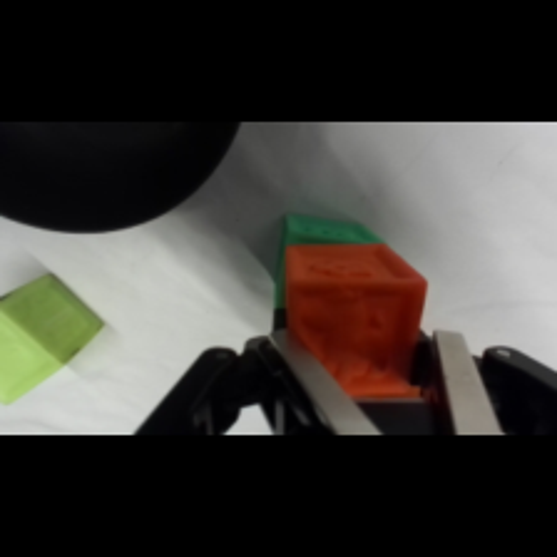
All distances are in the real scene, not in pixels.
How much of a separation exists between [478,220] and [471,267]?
3.5cm

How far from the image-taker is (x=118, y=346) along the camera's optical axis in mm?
241

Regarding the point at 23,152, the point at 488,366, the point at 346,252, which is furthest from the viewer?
the point at 23,152

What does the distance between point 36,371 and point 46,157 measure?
132 millimetres

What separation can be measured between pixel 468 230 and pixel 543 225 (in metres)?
0.053

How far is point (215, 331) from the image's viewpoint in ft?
0.781

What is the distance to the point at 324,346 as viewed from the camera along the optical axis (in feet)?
0.393

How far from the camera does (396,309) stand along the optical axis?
0.382 feet

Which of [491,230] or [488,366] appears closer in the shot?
[488,366]

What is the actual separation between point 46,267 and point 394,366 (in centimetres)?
24.1

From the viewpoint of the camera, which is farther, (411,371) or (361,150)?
(361,150)

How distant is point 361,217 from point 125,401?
0.246 m

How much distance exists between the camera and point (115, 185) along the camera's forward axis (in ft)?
0.575

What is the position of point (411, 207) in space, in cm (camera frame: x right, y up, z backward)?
(9.1, 5.2, -20.7)

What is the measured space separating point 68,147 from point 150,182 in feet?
0.207

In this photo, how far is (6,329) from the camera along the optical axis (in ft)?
0.588

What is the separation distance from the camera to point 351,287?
0.372 ft

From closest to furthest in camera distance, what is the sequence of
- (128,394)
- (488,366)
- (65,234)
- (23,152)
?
(488,366) < (23,152) < (65,234) < (128,394)

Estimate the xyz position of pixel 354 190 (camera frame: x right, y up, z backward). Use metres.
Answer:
(0.051, 0.062, -0.203)

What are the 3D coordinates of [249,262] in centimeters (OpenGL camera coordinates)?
(-2.2, 1.5, -21.9)

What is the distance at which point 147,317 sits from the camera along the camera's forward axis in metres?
0.233

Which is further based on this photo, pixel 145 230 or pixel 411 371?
pixel 145 230

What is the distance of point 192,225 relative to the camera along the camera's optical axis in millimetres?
210
